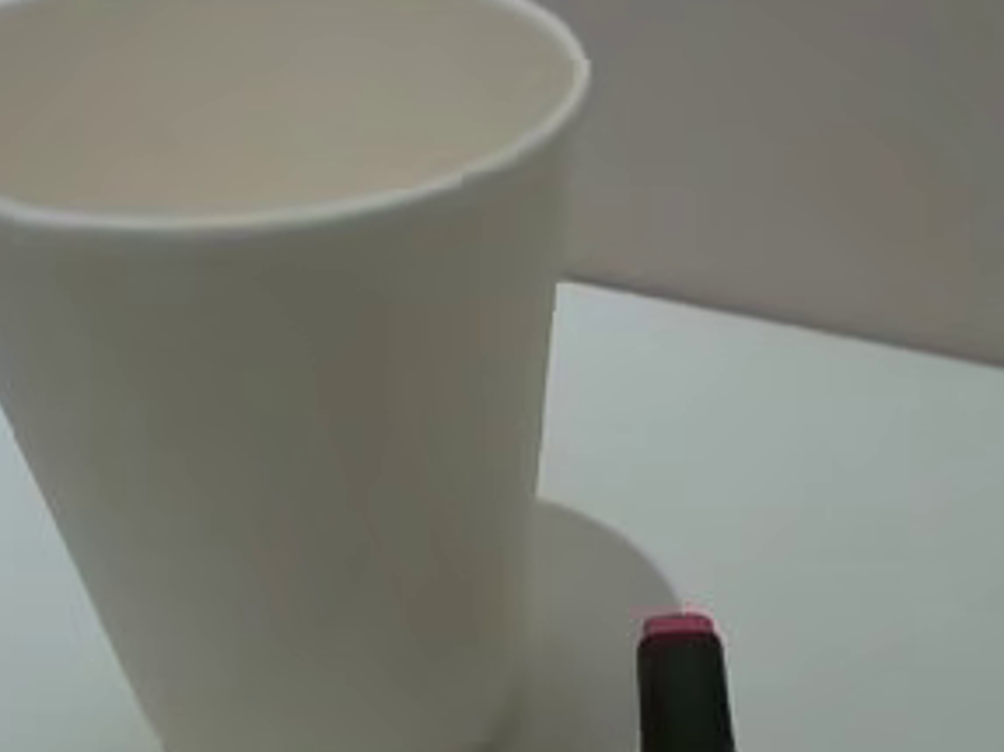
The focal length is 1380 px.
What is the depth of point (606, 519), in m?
0.317
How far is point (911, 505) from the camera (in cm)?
32.1
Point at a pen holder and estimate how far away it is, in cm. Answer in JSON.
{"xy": [250, 424], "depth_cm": 17.8}
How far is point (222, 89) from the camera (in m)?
0.222
